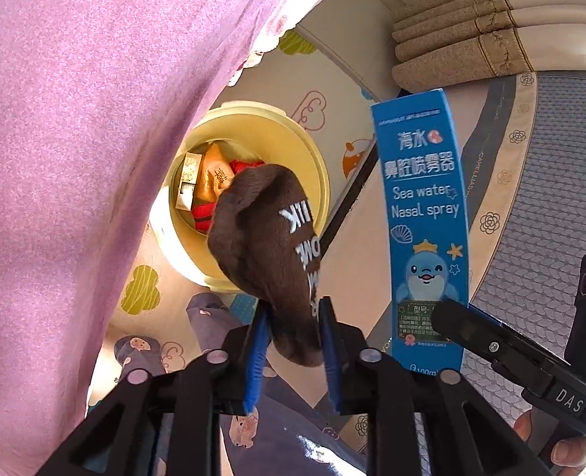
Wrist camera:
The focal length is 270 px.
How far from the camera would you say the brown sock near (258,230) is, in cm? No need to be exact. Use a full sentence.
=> In this image, the depth of the brown sock near (258,230) is roughly 10 cm.
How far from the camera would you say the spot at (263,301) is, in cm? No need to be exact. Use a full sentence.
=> In this image, the depth of the spot at (263,301) is roughly 10 cm.
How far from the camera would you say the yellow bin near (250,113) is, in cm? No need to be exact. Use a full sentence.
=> In this image, the depth of the yellow bin near (250,113) is roughly 35 cm.
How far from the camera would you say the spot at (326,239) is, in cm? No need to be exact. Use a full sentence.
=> In this image, the depth of the spot at (326,239) is roughly 73 cm.
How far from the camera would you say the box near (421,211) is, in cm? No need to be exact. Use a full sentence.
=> In this image, the depth of the box near (421,211) is roughly 12 cm.
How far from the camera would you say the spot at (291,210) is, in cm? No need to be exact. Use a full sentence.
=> In this image, the depth of the spot at (291,210) is roughly 10 cm.
